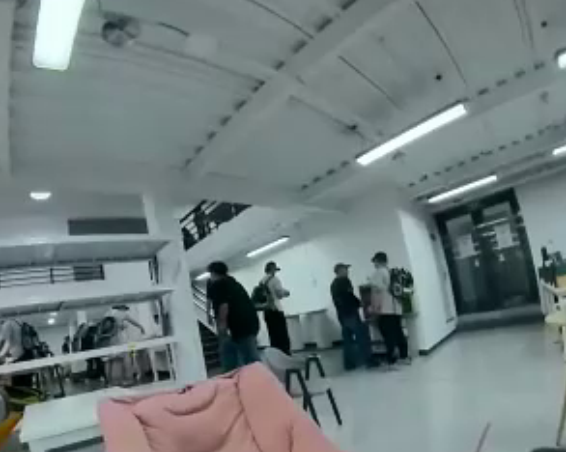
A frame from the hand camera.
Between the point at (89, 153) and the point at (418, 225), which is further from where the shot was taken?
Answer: the point at (418, 225)
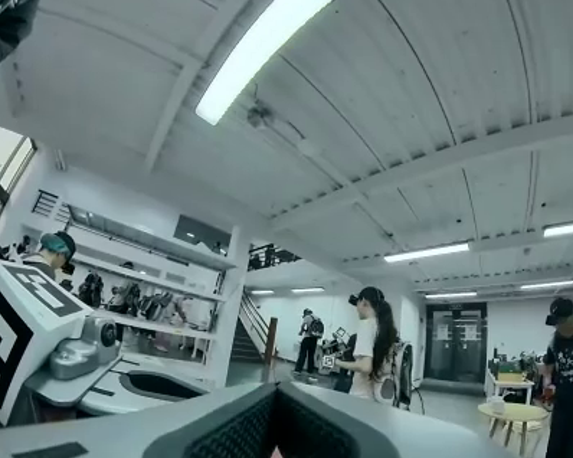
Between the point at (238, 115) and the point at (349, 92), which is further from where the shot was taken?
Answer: the point at (238, 115)
